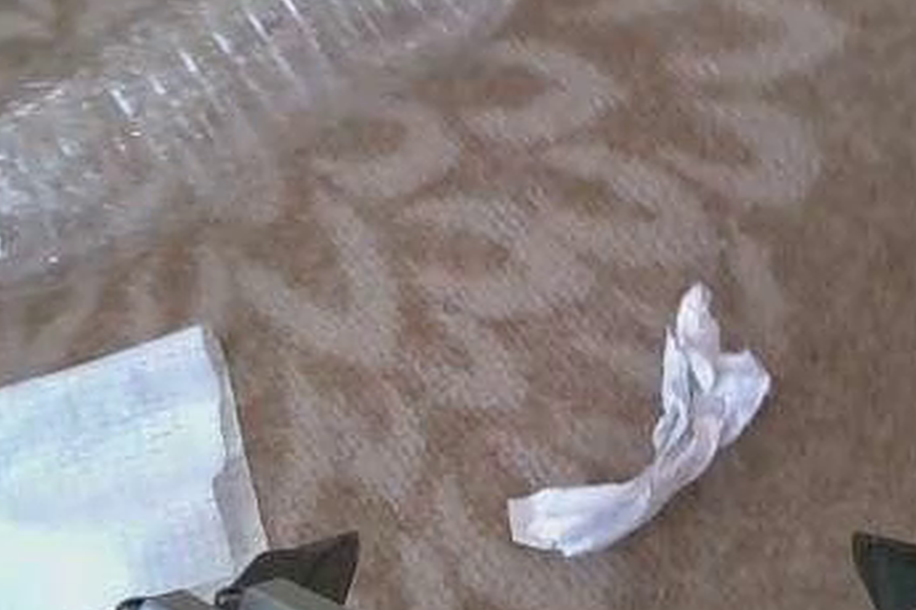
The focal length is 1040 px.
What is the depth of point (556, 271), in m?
0.311
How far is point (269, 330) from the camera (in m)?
0.322
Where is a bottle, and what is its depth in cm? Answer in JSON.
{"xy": [96, 163], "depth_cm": 30.3}
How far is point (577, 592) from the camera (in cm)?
27.6
